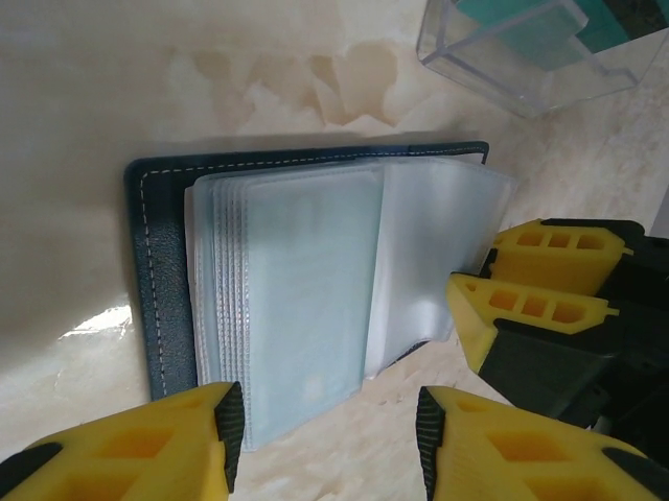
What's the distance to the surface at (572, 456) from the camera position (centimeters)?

6 cm.

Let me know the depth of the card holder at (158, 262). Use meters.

0.11 m.

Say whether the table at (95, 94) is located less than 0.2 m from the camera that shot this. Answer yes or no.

Yes.

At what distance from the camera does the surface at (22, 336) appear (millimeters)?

95 mm.

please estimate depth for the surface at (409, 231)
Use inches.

6 in.

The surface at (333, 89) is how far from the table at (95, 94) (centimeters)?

7 cm.

